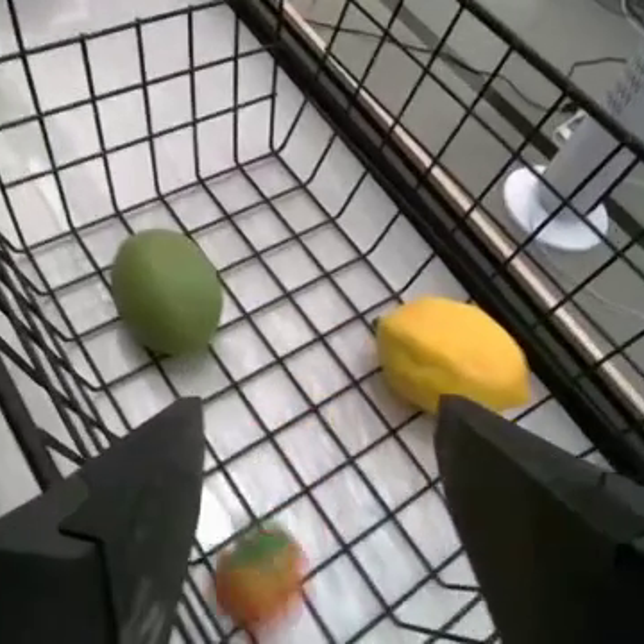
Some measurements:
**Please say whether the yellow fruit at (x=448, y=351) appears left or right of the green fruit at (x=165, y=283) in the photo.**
Right.

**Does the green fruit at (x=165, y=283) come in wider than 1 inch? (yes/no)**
Yes.

